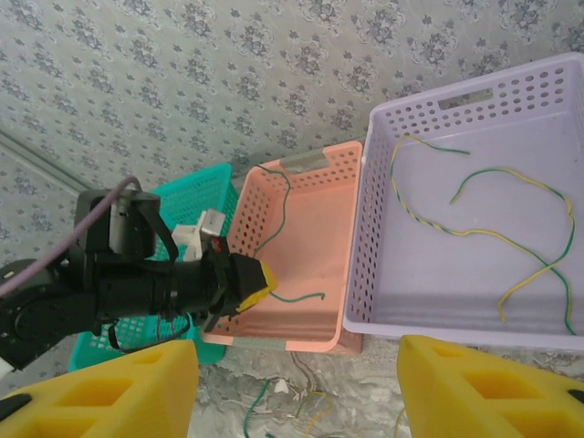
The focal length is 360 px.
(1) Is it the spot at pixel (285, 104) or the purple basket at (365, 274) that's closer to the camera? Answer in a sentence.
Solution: Of the spot at pixel (285, 104) and the purple basket at (365, 274), the camera is closer to the purple basket at (365, 274).
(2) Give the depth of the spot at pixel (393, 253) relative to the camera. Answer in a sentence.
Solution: The distance from the camera to the spot at pixel (393, 253) is 47.9cm.
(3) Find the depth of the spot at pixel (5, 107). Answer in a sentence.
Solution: The spot at pixel (5, 107) appears at a camera distance of 69.9cm.
